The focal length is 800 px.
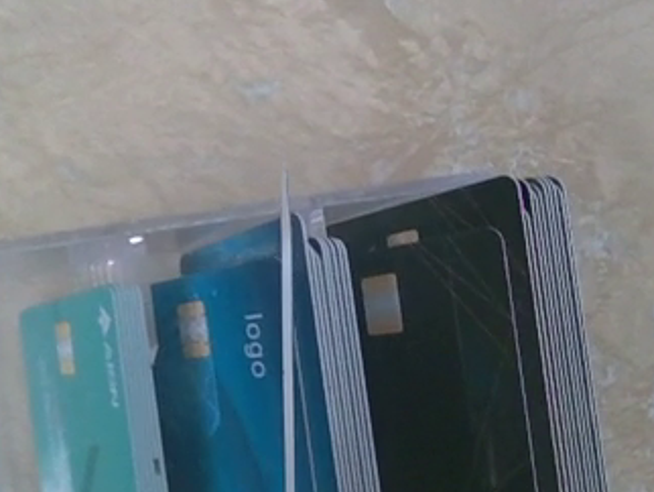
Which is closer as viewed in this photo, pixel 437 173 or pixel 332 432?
pixel 332 432

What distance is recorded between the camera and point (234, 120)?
0.670 ft

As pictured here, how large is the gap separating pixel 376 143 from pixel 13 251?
95mm

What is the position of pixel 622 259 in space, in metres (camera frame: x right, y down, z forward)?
(0.079, 0.004, 0.218)

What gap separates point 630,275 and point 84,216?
14.4cm

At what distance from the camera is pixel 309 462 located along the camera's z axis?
134 millimetres

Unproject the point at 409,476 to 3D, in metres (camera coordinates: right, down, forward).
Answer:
(0.015, 0.042, 0.144)

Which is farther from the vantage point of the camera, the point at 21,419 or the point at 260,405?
the point at 21,419

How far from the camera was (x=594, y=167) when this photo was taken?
0.719 ft

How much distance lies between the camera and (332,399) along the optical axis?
132 mm

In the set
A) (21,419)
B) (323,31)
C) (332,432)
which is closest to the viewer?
(332,432)

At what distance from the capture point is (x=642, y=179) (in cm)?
22.1

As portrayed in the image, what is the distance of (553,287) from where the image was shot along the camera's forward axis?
5.11 inches

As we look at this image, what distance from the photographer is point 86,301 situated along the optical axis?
0.151 meters

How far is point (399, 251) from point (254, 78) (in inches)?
3.14

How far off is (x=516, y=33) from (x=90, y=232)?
12.4 centimetres

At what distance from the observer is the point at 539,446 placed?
0.420 ft

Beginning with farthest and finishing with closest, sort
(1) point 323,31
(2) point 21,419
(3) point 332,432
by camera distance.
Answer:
1. (1) point 323,31
2. (2) point 21,419
3. (3) point 332,432

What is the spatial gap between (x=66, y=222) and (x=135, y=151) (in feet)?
0.080

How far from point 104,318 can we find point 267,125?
0.079 m

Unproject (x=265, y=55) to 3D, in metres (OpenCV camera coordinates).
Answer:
(-0.016, -0.048, 0.207)

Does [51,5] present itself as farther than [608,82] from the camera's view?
No

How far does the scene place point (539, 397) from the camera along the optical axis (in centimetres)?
12.8
